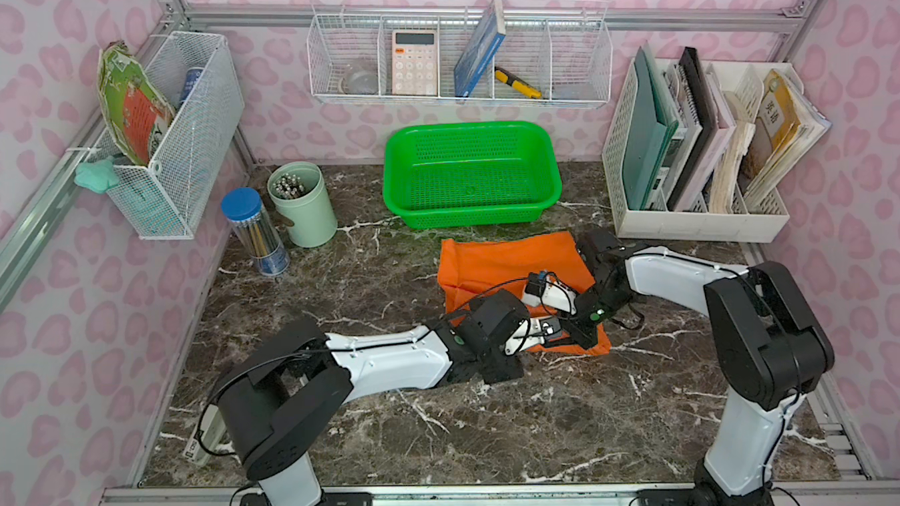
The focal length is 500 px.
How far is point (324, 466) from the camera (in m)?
0.81
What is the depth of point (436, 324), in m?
0.66
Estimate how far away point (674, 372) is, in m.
0.90
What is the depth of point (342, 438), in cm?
83.0
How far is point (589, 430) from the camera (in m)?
0.83
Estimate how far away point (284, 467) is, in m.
0.48
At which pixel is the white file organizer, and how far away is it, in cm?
(666, 147), 88.3 cm
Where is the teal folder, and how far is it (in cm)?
(651, 135), 88.2 cm
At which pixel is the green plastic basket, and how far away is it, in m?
(446, 174), 1.208 m
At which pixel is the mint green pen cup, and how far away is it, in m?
(299, 186), 0.956 m
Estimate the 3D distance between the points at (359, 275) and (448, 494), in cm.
43.8
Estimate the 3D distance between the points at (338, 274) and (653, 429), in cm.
65.2
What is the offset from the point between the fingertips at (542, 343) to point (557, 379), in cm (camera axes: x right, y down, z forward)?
2.4, 5.9, -1.7
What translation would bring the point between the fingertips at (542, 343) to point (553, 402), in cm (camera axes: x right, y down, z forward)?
1.1, 9.0, -4.4
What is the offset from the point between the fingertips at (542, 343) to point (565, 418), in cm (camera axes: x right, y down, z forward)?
3.0, 11.1, -6.0
